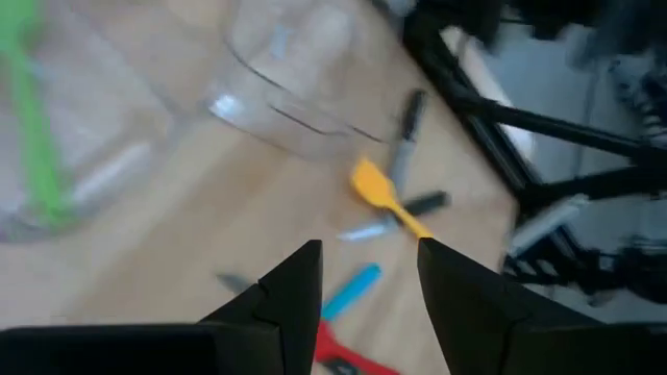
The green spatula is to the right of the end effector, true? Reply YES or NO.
NO
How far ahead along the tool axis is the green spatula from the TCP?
approx. 14.3 cm
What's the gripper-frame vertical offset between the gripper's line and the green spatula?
up by 2.2 cm
